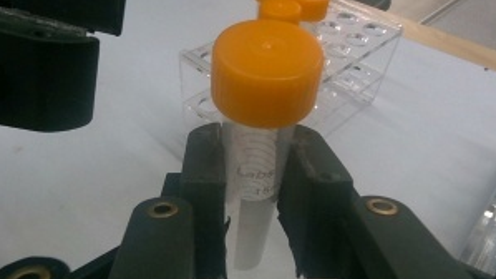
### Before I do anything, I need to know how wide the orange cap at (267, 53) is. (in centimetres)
about 1.8 cm

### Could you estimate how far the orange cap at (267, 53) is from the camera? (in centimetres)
about 5.9 cm

